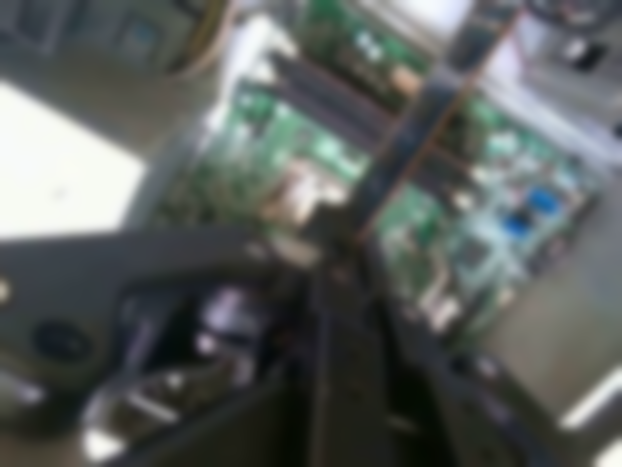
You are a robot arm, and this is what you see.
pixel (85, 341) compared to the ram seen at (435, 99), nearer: pixel (85, 341)
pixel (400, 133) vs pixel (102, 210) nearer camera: pixel (400, 133)
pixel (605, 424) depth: 10.3 in
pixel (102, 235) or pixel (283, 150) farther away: pixel (283, 150)
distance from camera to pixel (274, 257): 4.6 in
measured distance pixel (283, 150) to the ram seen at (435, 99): 9.3 in
